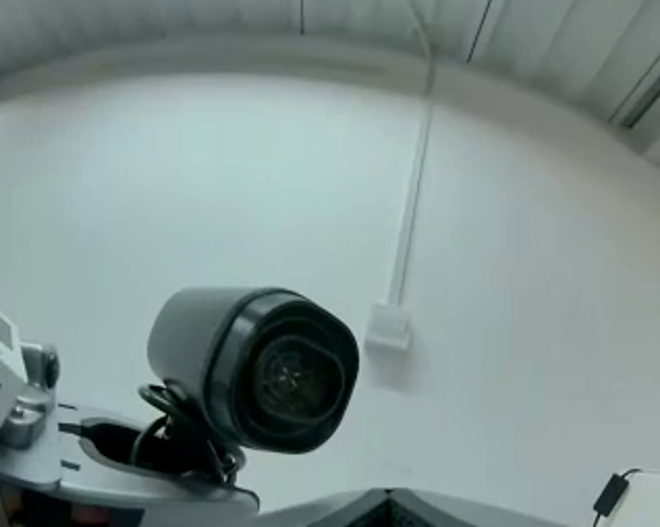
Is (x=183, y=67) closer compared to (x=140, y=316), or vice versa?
(x=140, y=316)

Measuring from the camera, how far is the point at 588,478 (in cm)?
44.4

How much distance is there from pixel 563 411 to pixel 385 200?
666mm

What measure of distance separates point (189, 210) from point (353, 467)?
0.701 m

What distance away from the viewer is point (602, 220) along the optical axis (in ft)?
2.599

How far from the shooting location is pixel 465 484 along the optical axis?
46.8 cm

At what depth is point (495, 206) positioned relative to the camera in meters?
0.793

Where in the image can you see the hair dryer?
(254, 370)

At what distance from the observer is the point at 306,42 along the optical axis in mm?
1207

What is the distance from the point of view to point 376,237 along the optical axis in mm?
737

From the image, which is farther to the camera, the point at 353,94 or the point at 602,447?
the point at 353,94

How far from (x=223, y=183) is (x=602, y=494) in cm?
99.9

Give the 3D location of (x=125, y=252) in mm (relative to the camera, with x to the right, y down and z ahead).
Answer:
(-502, -43, 737)

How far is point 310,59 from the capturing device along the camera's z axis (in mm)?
1135

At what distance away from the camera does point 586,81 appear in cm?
102.9

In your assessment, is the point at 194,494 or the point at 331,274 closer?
the point at 194,494

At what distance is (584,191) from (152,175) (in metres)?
1.316

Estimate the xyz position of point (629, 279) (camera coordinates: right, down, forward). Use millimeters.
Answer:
(884, 4, 690)
